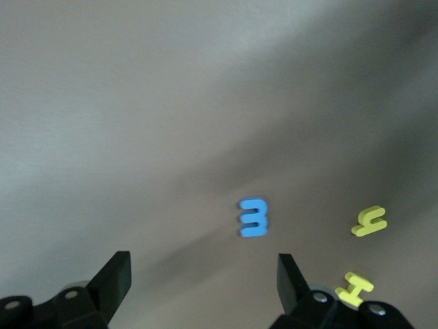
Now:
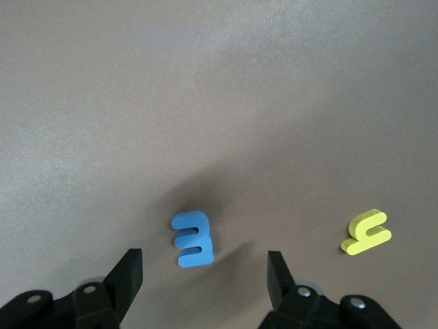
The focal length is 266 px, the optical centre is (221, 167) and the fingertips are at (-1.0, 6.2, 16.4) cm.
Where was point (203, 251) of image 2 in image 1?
[260, 225]
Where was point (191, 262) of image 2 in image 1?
[251, 233]
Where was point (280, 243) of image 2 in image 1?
[310, 225]
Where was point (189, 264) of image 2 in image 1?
[250, 234]
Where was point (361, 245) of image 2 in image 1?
[366, 229]
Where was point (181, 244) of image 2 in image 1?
[245, 219]
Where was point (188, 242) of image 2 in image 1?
[250, 219]
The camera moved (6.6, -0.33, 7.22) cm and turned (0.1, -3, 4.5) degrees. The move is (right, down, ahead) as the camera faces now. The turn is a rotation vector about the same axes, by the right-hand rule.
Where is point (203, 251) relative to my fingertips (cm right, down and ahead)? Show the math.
Same point in image 1: (260, 225)
Lens distortion: small
Corrected for the turn = (260, 225) rotated by (-0.1, 3, -4.5) degrees = (279, 222)
Disparity in x = 279 - 203 = 76 px
Pixels from centre = 279 - 221 = 58 px
Depth = (focal length × move right - pixels from centre × move ahead) / disparity = (266 × 6.6 - 58 × 7.22) / 76 = (1755.6 - 418.76) / 76 = 1336.84 / 76 = 17.6 cm
Right of the camera = (x - centre x) × depth / focal length = (203 - 221) × 17.6 / 266 = -1.2 cm
Down from the camera = (y - centre y) × depth / focal length = (251 - 167) × 17.6 / 266 = 5.6 cm
Offset = (right, down, depth) - fingertips = (-1.2, 5.6, 17.6) - (-1.0, 6.2, 16.4) = (-0.2, -0.6, 1.2) cm
Would the fingertips close on that exact spot? maybe
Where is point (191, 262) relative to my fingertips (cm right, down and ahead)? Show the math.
Same point in image 1: (251, 233)
Lens distortion: small
Corrected for the turn = (251, 233) rotated by (-0.1, 3, -4.5) degrees = (270, 231)
Disparity in x = 270 - 191 = 79 px
Pixels from centre = 270 - 221 = 49 px
Depth = (focal length × move right - pixels from centre × move ahead) / disparity = (266 × 6.6 - 49 × 7.22) / 79 = (1755.6 - 353.78) / 79 = 1401.82 / 79 = 17.7 cm
Right of the camera = (x - centre x) × depth / focal length = (191 - 221) × 17.7 / 266 = -2.0 cm
Down from the camera = (y - centre y) × depth / focal length = (262 - 167) × 17.7 / 266 = 6.3 cm
Offset = (right, down, depth) - fingertips = (-2.0, 6.3, 17.7) - (-1.0, 6.2, 16.4) = (-1.0, 0.1, 1.3) cm
Would the fingertips close on that exact spot? maybe
